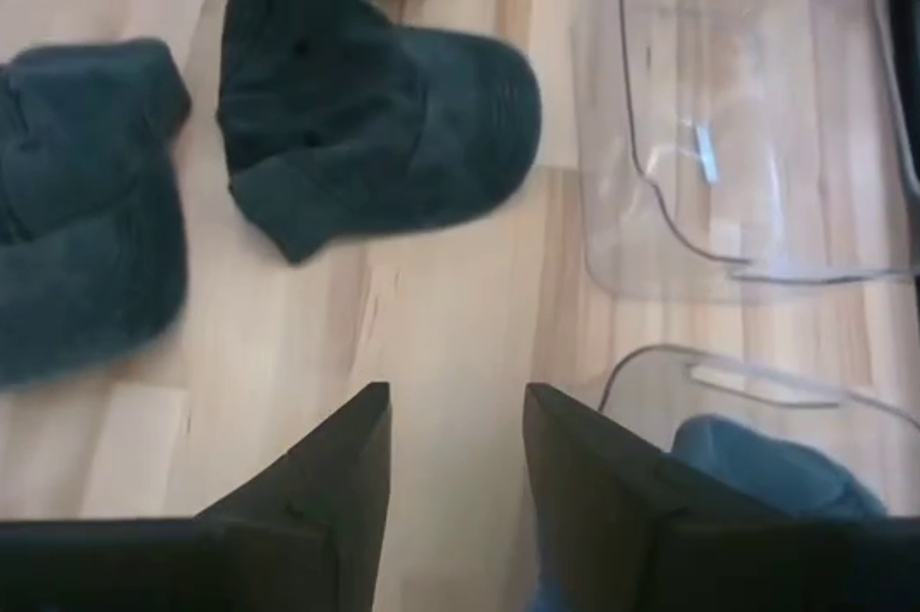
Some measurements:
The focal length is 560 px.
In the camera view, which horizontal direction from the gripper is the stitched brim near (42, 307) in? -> left
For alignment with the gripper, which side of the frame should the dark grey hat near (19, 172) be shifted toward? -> right
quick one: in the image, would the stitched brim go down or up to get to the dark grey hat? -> up
